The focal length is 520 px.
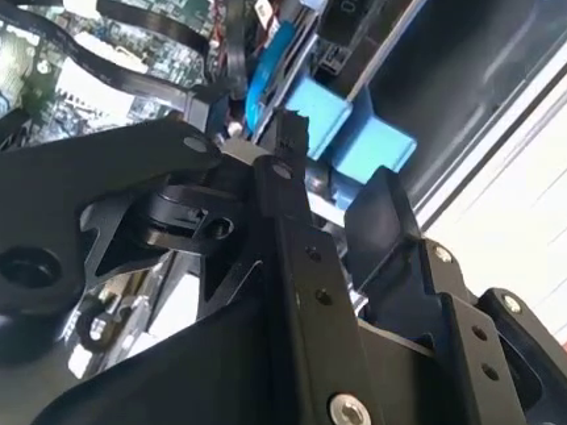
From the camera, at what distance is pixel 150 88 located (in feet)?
0.454

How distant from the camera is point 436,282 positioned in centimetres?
10.7

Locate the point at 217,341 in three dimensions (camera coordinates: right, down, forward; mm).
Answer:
(-9, 19, 77)

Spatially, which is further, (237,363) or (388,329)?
(388,329)

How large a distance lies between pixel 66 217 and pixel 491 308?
0.285 feet

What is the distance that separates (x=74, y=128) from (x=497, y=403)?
1.086 feet

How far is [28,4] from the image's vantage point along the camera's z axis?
7.22 inches

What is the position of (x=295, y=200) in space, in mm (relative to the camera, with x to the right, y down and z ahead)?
(3, -3, 110)

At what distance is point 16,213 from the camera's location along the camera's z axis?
75mm

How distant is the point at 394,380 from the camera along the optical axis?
8.3cm

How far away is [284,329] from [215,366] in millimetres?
11

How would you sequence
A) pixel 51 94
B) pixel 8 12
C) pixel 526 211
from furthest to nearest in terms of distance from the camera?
pixel 526 211 > pixel 51 94 > pixel 8 12

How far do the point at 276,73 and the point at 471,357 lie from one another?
0.527 feet

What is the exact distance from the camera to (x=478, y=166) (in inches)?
7.35

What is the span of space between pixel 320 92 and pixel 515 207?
26.5 cm

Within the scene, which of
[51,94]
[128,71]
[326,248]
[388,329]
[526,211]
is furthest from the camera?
[526,211]

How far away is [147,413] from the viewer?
64 millimetres

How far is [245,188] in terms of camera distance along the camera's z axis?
11.8cm

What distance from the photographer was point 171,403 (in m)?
0.066

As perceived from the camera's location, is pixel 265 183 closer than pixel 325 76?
Yes

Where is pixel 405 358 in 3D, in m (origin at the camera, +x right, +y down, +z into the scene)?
(0.021, 0.025, 0.088)

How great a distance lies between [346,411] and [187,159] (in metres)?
0.058

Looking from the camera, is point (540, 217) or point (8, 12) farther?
point (540, 217)
